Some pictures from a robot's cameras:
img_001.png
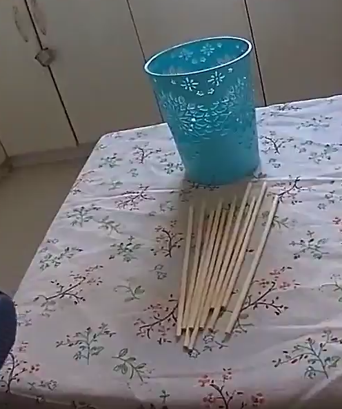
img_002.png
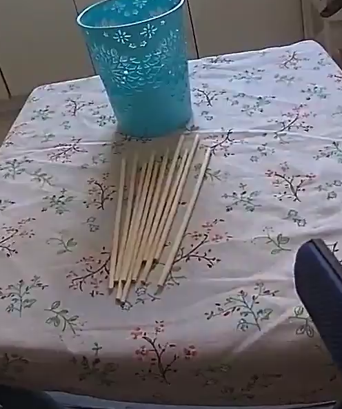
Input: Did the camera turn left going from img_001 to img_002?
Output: no
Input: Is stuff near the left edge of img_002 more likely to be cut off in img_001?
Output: no
